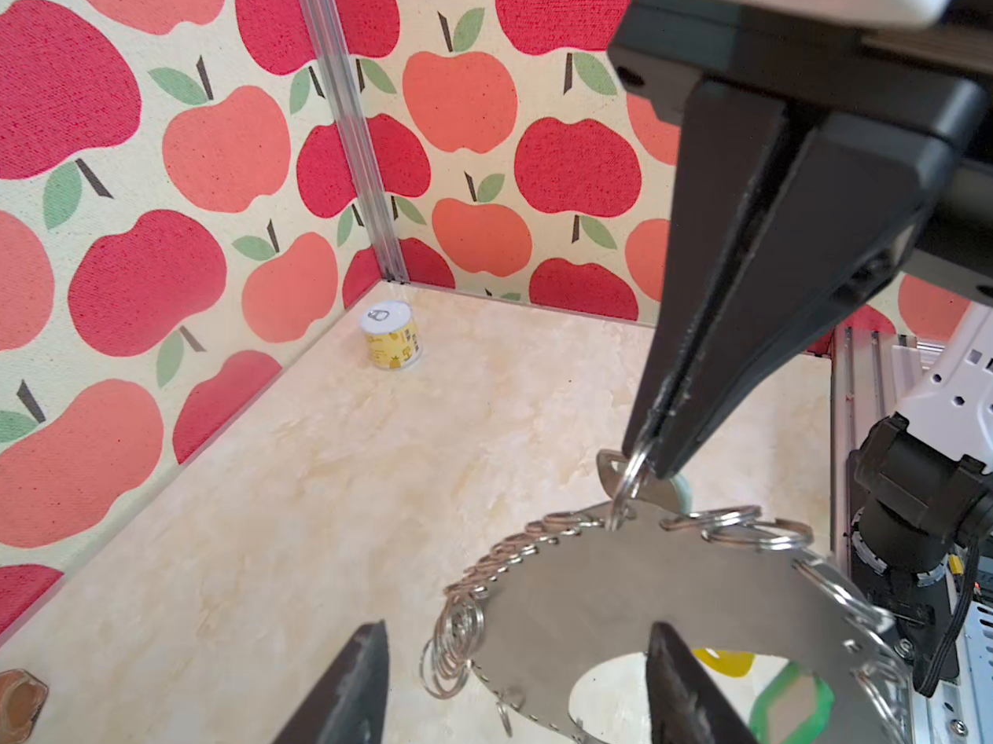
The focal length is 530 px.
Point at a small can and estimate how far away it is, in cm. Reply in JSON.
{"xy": [387, 324], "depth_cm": 73.0}
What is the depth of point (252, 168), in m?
0.729
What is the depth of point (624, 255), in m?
0.781
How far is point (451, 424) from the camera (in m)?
0.657
